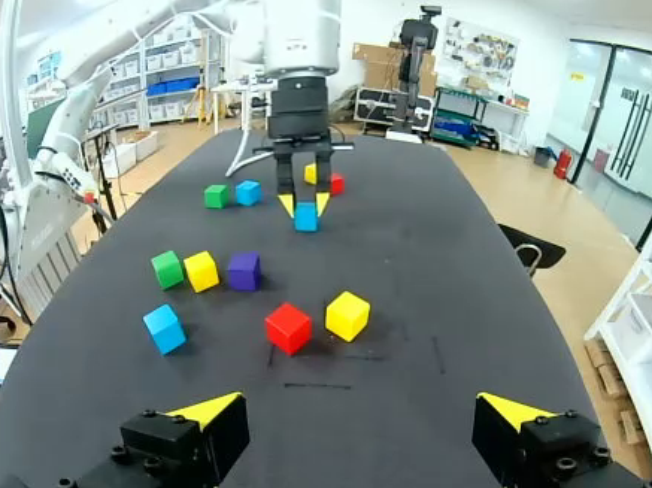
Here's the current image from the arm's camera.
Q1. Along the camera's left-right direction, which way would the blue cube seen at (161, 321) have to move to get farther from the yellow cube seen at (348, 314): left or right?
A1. left

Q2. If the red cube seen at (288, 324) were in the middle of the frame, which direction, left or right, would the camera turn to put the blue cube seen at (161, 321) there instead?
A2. left

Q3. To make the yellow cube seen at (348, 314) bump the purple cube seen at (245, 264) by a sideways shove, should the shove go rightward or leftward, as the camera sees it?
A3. leftward

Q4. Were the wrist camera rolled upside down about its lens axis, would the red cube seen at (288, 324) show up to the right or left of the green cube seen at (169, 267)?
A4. left

